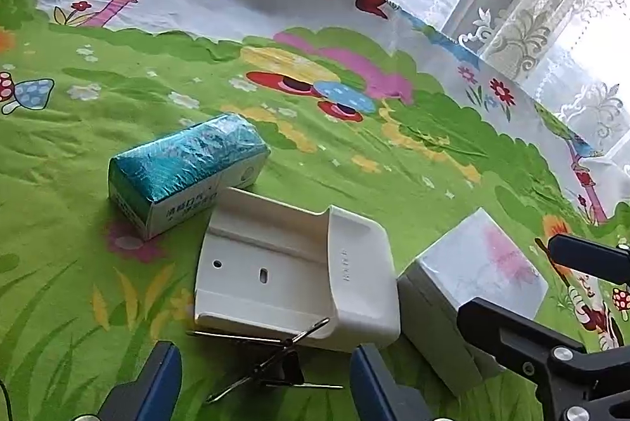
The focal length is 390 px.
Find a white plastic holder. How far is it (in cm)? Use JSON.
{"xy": [296, 277], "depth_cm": 17.3}
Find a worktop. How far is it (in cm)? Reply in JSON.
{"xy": [18, 216], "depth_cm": 14.6}
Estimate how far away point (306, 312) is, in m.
0.165
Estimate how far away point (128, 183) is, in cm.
14.8
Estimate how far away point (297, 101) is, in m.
0.271
